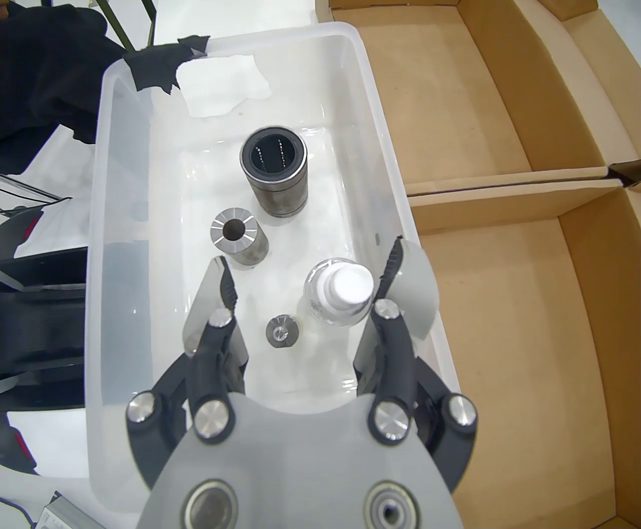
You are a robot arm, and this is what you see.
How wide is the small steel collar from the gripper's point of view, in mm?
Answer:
About 24 mm.
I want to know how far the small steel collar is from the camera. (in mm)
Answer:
About 172 mm.
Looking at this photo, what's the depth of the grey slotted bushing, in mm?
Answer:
About 199 mm.
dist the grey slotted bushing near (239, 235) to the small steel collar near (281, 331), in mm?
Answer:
About 86 mm.
